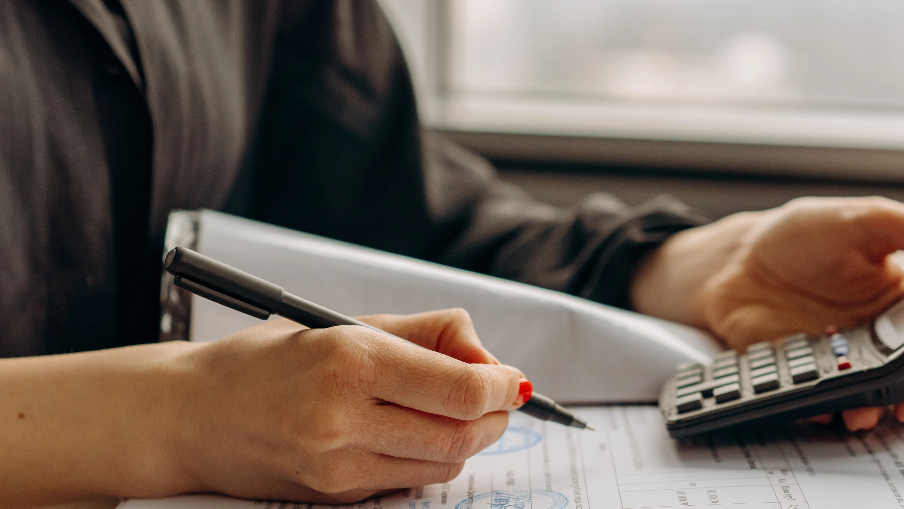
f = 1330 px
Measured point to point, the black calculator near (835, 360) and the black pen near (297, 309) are 19.3 centimeters apart.
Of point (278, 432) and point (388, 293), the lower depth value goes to point (278, 432).
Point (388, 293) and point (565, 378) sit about 7.9 centimeters from each other.
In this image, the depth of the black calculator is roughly 47.9 centimeters.
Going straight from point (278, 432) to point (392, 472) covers 3.9 centimeters.
